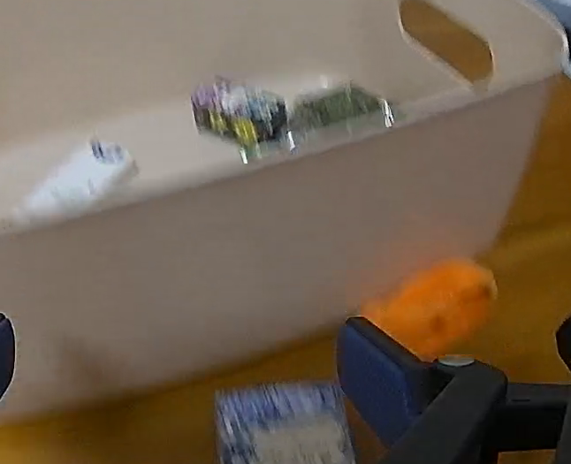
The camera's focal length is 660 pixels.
From the lens, the point at (354,98) is about 0.370 metres away.
From the lens, the point at (537,415) is about 0.096 metres away.
From the lens, the point at (47,238) is about 0.172 metres away.
